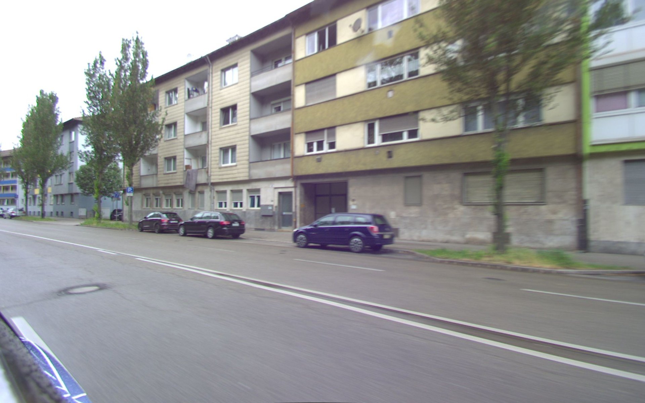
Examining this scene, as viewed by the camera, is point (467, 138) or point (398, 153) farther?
point (398, 153)

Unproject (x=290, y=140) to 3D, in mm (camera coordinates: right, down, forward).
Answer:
(-1779, -3838, 22285)

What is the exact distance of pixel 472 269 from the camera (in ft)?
31.8

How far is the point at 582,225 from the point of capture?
11954 mm

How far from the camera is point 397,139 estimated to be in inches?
655

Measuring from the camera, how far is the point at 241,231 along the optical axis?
1818 cm

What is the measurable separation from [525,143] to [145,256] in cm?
1461

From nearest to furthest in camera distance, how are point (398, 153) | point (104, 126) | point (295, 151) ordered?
point (398, 153) → point (295, 151) → point (104, 126)

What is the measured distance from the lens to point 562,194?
1233 cm

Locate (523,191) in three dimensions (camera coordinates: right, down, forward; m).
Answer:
(8.13, -0.32, 13.21)

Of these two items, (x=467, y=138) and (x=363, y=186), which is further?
(x=363, y=186)

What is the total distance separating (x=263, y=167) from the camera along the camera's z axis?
2223cm

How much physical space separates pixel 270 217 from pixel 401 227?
29.6ft

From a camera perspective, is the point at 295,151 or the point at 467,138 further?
the point at 295,151

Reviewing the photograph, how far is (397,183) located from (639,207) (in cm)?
874

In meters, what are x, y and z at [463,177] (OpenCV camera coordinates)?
(6.32, -0.98, 14.55)

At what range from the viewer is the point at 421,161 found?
50.5 feet

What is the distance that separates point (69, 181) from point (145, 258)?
4434 centimetres

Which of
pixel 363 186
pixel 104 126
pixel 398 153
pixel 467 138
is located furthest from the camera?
pixel 104 126

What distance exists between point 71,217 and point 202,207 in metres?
29.9

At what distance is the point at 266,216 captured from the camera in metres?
22.1

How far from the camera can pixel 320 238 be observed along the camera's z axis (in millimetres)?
13476

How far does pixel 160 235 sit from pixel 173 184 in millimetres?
8520
